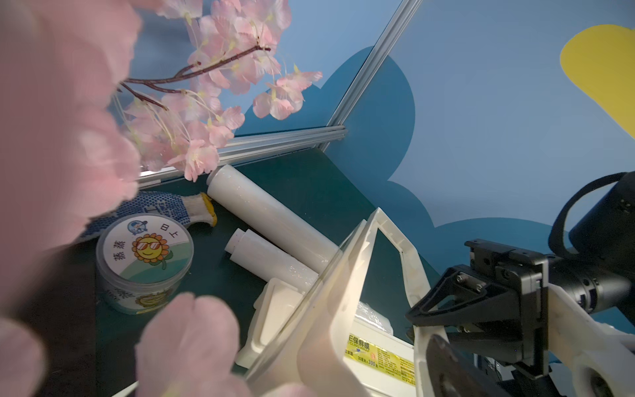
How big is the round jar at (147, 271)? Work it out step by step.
Physical size: about 10.1 cm
Endpoints: (137, 214), (154, 309)
Size in the image = sqrt((154 - 137)^2 + (309 - 214)^2) = 97 px
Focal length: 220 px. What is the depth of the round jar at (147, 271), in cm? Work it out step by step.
Depth = focal length * physical size / size in the image = 220 * 10.1 / 97 = 22.9 cm
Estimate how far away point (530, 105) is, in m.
0.516
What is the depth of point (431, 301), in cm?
20.7
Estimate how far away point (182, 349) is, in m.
0.067
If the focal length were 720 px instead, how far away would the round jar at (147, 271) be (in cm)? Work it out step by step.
Depth = focal length * physical size / size in the image = 720 * 10.1 / 97 = 75.0 cm
